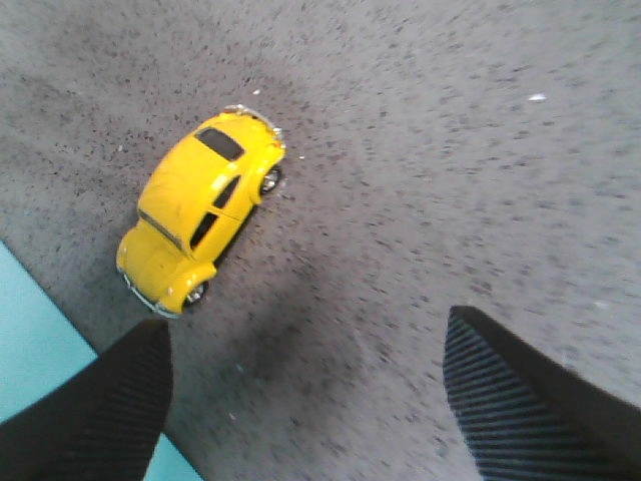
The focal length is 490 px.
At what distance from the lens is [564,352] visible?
211mm

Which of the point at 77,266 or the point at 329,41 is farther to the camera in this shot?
the point at 77,266

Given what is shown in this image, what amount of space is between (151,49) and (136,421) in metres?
0.255

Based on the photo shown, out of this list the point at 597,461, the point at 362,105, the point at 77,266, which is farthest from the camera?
the point at 77,266

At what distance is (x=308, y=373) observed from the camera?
24.1 cm

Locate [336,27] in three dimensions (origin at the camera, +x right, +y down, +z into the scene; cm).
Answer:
(0.8, -10.2, 26.3)

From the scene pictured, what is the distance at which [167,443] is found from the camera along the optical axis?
0.254m

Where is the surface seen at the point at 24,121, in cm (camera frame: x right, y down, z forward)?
(-18.8, -6.1, 31.4)

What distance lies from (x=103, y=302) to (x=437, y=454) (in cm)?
19.3

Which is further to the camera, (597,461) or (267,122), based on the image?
(267,122)

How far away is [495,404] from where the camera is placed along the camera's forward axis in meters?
0.090

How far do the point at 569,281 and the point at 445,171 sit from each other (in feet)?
0.236

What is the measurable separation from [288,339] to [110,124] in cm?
16.7

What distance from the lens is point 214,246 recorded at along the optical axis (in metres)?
0.243

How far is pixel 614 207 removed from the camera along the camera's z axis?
21.3 cm

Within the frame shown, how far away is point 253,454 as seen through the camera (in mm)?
242

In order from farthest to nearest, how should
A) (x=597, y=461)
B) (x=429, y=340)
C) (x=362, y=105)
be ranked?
1. (x=362, y=105)
2. (x=429, y=340)
3. (x=597, y=461)

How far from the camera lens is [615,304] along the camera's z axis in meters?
0.208

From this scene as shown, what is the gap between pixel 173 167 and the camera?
0.228 meters

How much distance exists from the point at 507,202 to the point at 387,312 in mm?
75

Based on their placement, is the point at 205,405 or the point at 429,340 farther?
the point at 205,405

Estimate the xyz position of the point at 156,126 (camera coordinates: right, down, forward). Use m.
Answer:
(-0.095, -0.053, 0.286)

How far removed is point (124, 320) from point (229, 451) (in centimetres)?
9.1
